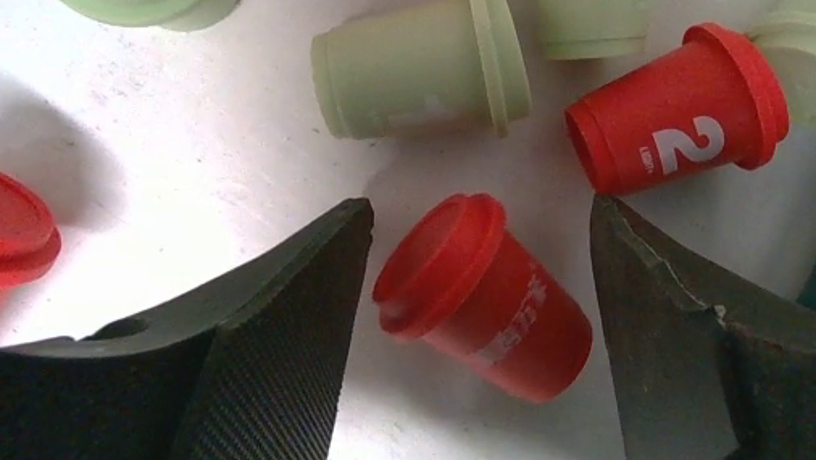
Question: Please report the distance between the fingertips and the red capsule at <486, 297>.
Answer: 1.3 in

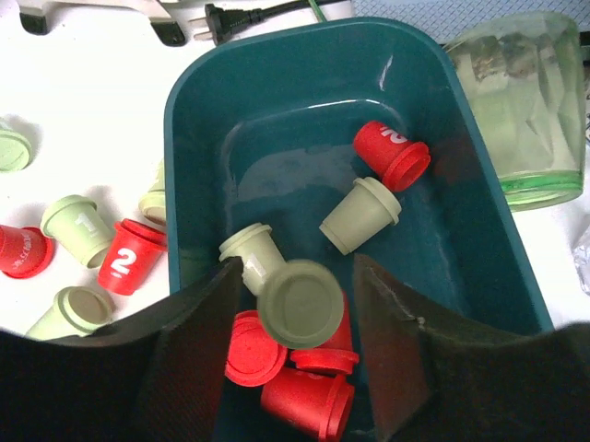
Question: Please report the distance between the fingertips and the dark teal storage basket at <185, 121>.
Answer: 4.8 in

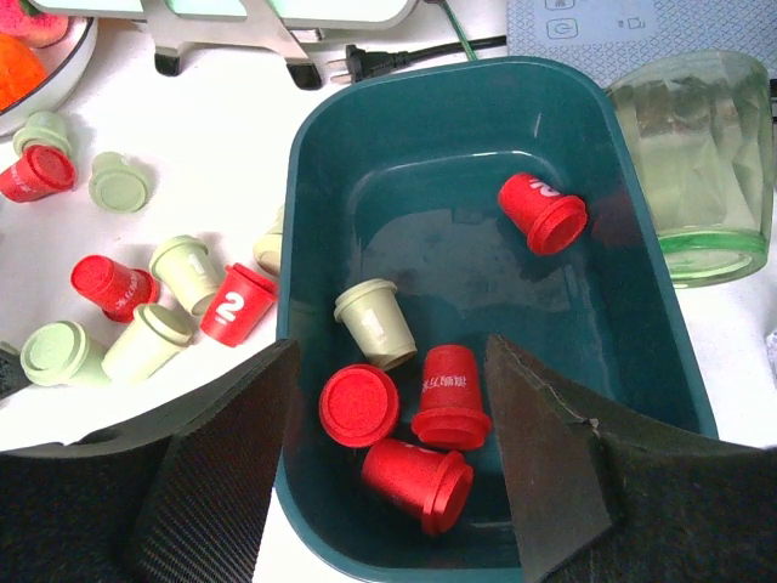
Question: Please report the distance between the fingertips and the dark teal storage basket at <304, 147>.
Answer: 5.9 in

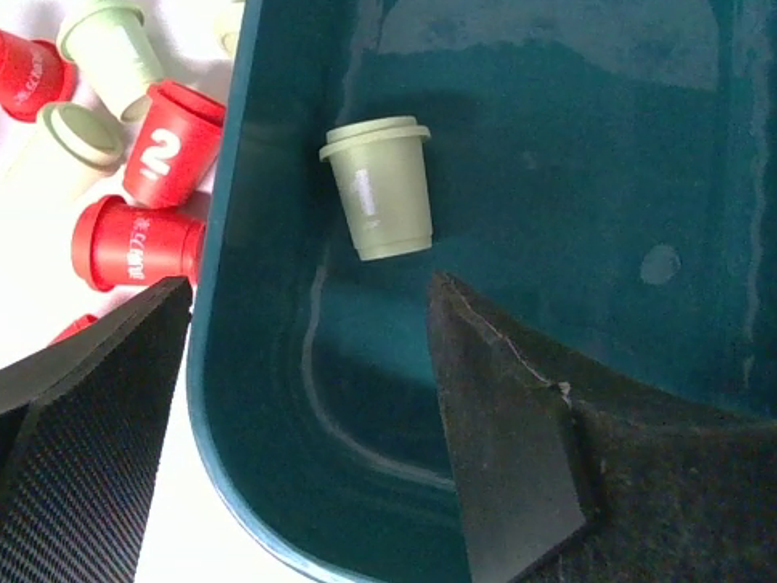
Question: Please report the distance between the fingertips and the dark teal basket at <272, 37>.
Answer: 3.2 in

